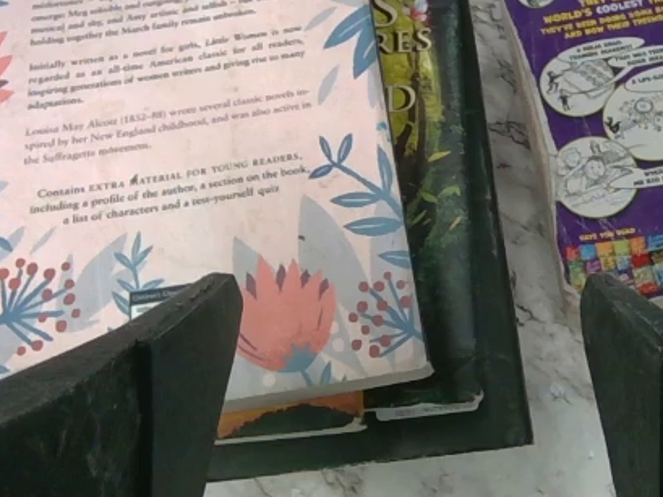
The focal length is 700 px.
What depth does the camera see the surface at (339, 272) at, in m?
0.196 m.
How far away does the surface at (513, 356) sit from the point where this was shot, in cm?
Around 23.6 cm.
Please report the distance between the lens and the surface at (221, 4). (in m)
0.227 m, roughly.
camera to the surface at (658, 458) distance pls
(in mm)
Estimated at 95 mm.
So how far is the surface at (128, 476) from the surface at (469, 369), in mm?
It's about 143 mm.
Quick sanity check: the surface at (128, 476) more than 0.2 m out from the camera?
no
